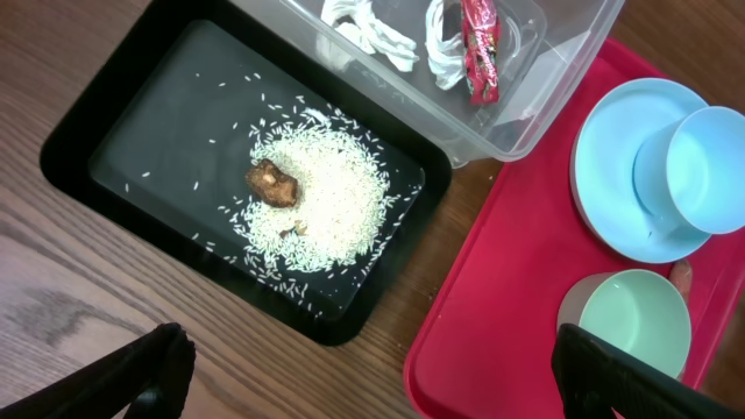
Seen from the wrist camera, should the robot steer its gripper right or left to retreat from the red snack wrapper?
left
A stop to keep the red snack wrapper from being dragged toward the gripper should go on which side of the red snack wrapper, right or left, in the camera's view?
left
